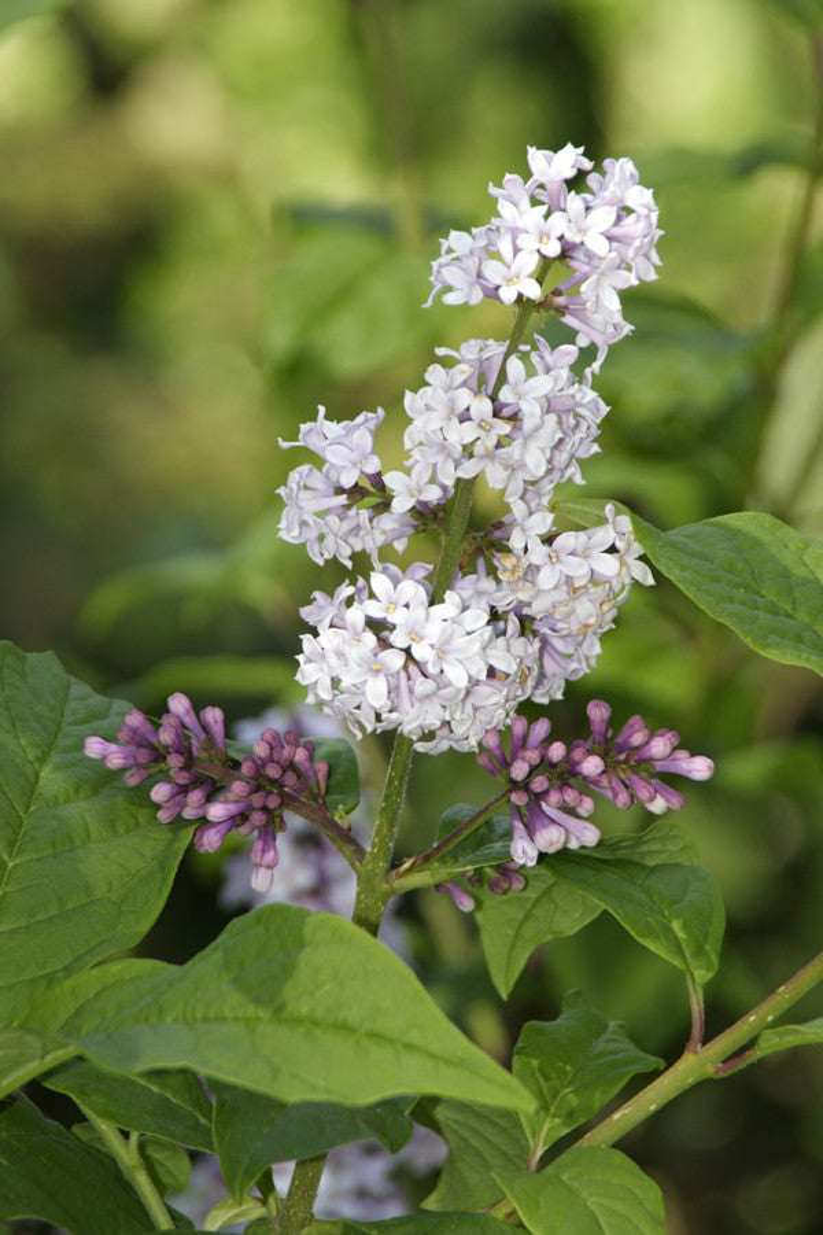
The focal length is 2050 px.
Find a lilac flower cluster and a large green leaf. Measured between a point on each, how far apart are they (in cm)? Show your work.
Lilac flower cluster: pixel (502, 443), depth ≈ 37.2 cm
Large green leaf: pixel (280, 1016), depth ≈ 33.5 cm
Offset across the image ≈ 10.4 cm
Depth offset = 37.2 - 33.5 = 3.7 cm
Distance = sqrt(offset across the image^2 + depth offset^2) = sqrt(10.4^2 + 3.7^2) = 11.0 cm
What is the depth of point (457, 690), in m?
0.371
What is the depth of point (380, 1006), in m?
0.330
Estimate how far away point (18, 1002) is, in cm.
38.2
